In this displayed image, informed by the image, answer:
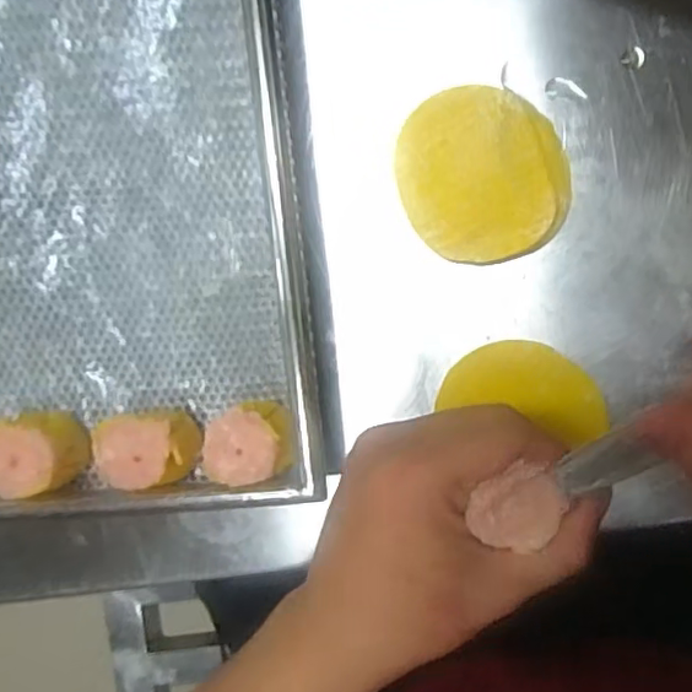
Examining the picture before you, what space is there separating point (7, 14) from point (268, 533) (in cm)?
26.6

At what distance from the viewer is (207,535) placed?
1.258 ft

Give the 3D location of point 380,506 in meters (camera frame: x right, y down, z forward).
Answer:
(0.014, 0.053, 0.233)

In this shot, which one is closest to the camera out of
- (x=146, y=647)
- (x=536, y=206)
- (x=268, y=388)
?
(x=536, y=206)

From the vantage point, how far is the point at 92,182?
0.373 m

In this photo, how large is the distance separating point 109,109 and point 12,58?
4.8 cm

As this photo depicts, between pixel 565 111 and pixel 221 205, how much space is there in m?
0.172

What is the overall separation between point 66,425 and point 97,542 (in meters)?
0.065

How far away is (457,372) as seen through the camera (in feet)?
1.085

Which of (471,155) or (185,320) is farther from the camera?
(185,320)

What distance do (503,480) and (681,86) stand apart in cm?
21.9

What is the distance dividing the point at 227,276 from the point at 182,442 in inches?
3.13

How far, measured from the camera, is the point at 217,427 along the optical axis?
338 millimetres

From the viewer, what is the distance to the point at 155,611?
640 millimetres

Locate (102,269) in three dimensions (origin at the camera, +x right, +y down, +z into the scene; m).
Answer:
(-0.107, -0.035, 0.375)

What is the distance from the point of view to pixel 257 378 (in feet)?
1.182

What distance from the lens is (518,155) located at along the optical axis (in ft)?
1.065

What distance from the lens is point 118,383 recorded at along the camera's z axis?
37.7cm

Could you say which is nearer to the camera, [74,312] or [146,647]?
[74,312]

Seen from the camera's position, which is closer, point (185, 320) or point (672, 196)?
point (672, 196)

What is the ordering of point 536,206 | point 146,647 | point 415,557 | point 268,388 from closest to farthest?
point 415,557 → point 536,206 → point 268,388 → point 146,647

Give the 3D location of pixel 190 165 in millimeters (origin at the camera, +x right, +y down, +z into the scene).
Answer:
(-64, -82, 357)

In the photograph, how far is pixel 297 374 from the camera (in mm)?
336
